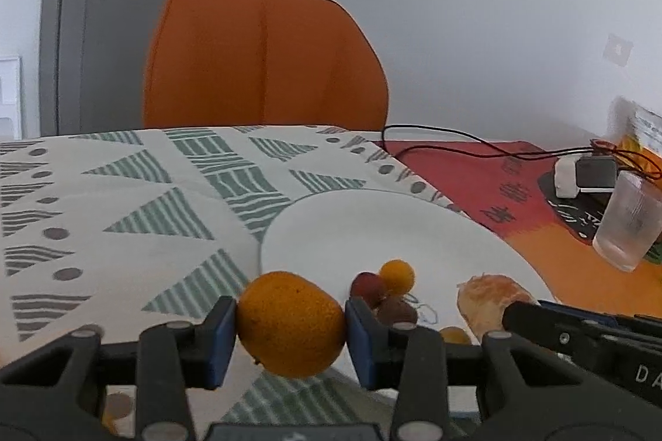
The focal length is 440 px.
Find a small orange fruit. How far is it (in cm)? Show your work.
Position in the image: (396, 273)
Opposite edges: (390, 260), (407, 292)
Size in the image = sqrt((407 - 390)**2 + (292 - 260)**2) = 36 px
True size ~ 2.4 cm
Distance = focal length * true size / size in the image = 440 * 2.4 / 36 = 29.3 cm
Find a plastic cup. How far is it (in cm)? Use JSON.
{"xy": [640, 210], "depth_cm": 37.6}
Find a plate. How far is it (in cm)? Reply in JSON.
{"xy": [331, 236], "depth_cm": 30.5}
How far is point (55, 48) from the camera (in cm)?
130.2
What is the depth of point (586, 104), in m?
0.690
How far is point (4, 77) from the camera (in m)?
1.235
